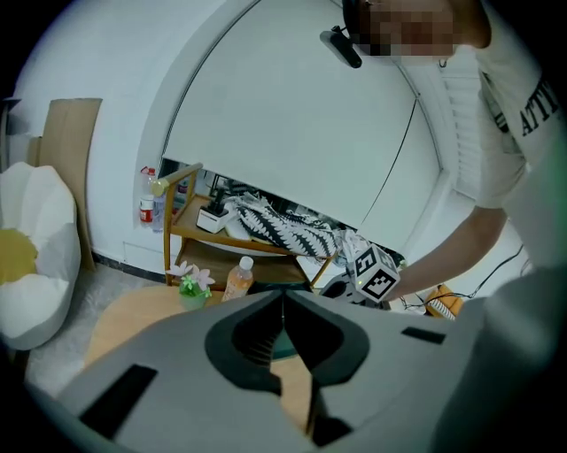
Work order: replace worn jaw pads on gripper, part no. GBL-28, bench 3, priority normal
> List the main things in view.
There is a petal-shaped white chair, a wooden shelf unit, a patterned cloth, a bottle, a small potted flower, cardboard, a large white board, a marker cube and a person.
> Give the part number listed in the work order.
GBL-28
> What is the distance between the camera and the surface at (176, 156)?
0.602 m
> Range to the small flower pot @ (191, 283)?
0.292 m
> Need depth of the surface at (232, 290) from the camera.
0.322 m
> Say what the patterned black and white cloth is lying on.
A wooden shelf or cart
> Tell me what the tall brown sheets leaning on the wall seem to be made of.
They seem to be made of cardboard.
